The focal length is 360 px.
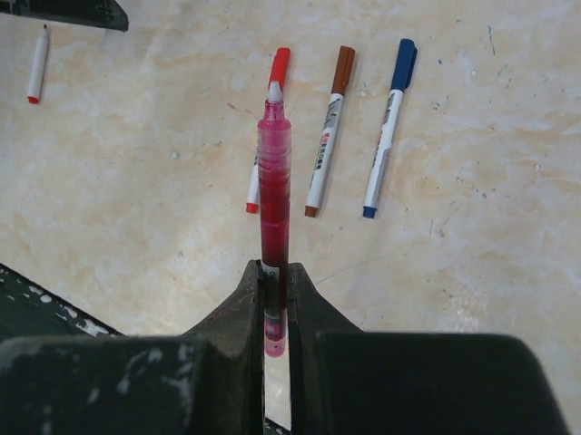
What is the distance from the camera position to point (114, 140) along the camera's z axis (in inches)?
13.37

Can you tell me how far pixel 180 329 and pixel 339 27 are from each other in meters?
0.287

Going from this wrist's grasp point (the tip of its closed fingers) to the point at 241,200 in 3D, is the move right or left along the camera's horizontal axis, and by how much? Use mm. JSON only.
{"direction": "left", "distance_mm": 38}

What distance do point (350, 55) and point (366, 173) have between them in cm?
9.5

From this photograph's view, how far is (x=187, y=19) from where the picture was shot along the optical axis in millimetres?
337

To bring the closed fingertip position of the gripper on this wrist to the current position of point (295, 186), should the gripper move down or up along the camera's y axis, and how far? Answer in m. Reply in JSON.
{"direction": "up", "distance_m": 0.048}

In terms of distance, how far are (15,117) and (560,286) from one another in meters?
0.518

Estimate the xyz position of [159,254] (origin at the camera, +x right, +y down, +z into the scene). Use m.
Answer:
(-0.115, 0.030, 0.312)

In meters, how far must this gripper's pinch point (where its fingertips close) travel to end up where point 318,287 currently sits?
0.131

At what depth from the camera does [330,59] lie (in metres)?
0.295

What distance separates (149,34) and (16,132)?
0.585 ft

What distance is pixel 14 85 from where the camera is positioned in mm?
382

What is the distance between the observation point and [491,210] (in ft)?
0.821

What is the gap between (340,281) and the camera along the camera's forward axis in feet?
0.885

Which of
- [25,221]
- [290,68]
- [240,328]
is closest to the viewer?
[240,328]

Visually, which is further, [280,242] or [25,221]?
[25,221]

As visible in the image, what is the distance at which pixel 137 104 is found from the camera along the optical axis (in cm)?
33.8

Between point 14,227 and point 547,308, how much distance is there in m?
0.472

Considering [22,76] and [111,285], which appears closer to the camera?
[111,285]

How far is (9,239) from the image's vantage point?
0.357m

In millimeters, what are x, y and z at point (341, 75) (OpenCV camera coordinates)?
(41, -115, 280)

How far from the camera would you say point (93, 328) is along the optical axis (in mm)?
318

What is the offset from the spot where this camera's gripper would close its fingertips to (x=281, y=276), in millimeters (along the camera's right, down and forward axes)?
(1, 0, -22)

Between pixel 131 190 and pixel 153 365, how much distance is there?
0.327m

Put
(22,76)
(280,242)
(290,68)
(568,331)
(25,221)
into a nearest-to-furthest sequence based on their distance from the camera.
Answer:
(280,242), (568,331), (290,68), (25,221), (22,76)

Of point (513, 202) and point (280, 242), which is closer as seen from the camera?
point (280, 242)

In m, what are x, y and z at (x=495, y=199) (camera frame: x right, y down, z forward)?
(0.145, -0.015, 0.251)
